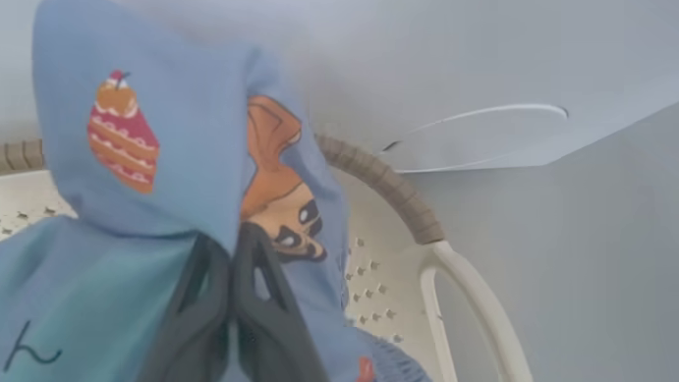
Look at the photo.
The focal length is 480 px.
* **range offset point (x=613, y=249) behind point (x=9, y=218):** 21.2 centimetres
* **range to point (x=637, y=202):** 44.4 centimetres
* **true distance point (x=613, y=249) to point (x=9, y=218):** 42.6 centimetres
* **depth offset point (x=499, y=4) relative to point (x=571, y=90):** -10.3 centimetres
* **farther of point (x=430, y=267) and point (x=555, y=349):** point (x=555, y=349)
